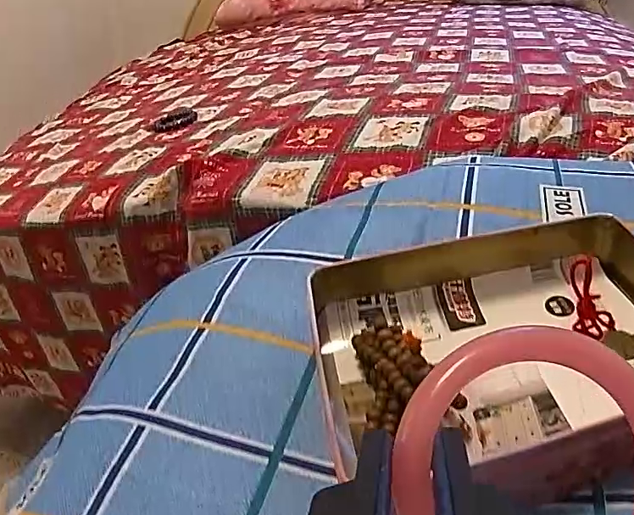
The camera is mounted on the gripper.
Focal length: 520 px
Depth comparison of pixel (221, 328) and pixel (242, 122): the farther is pixel (242, 122).
Pixel (307, 320) appears at a camera distance of 0.324 m.
In the depth comparison of pixel (603, 473) and pixel (618, 182), the closer one is pixel (603, 473).
From the viewpoint of this photo, pixel (394, 28) is 1.343 m away.
Relative to the camera, pixel (459, 30) sits at a depth of 1.217 m.
